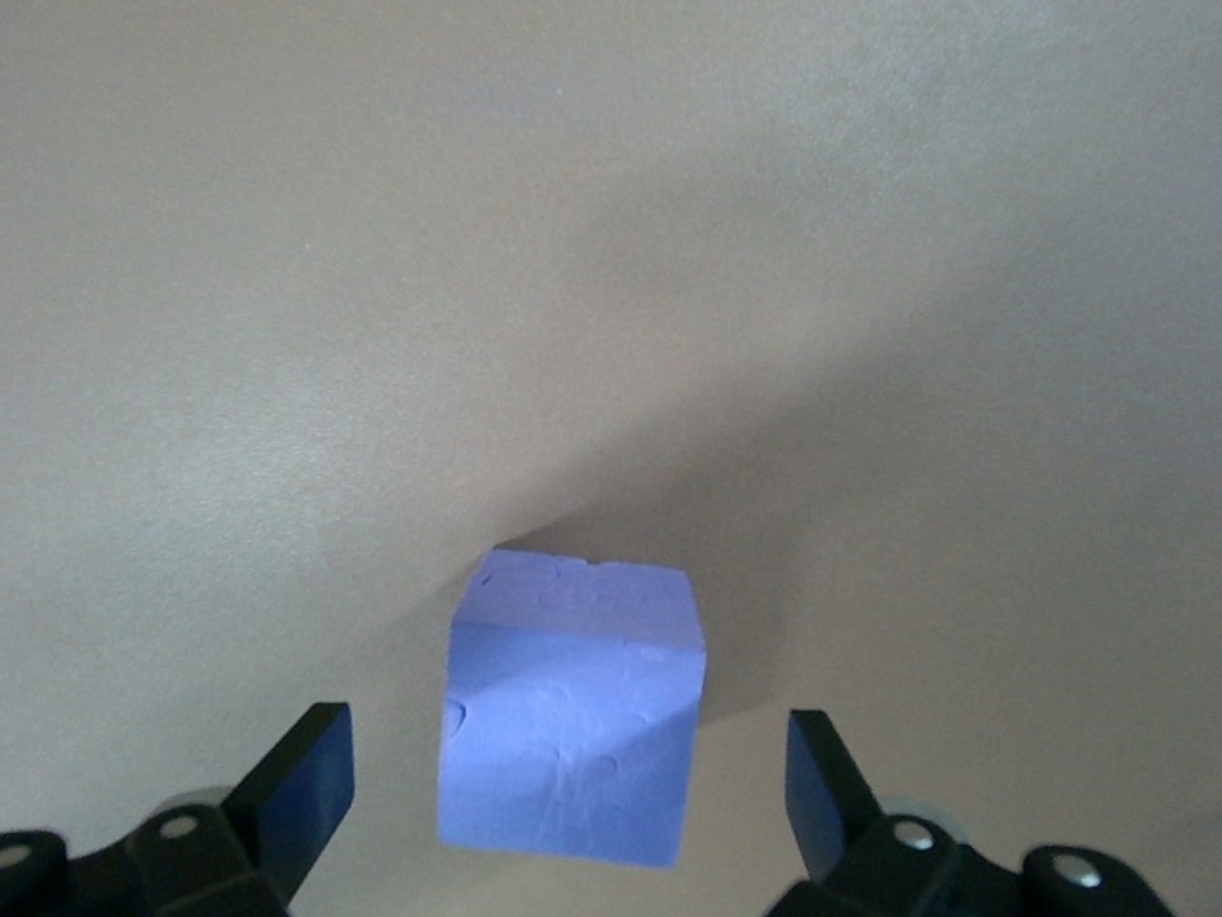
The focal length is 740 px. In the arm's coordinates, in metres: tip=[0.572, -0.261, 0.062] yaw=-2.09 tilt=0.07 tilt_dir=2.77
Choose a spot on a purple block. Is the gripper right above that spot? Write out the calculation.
Purple block: at (575, 686)
Going straight down, the gripper lands at: (572, 725)
Gap right in the image ≈ 0.001 m
Gap up in the image ≈ 0.010 m
Image right, in the arm's axes = (cos(yaw), sin(yaw)) = (cos(-2.09), sin(-2.09)) = (-0.496, -0.868)
Image up, in the arm's axes = (-sin(yaw), cos(yaw)) = (0.868, -0.496)
Move = gap right × image right + gap up × image up = 0.001 × (-0.496, -0.868) + 0.010 × (0.868, -0.496) = (0.008, -0.006) m
Goal = tip + move = (0.572, -0.261) + (0.008, -0.006) = (0.580, -0.267) m
Length of the move = √(0.008² + (-0.006)²) = 0.010 m
Lined up (within 0.02 m)? 0.010 < 0.02, so yes
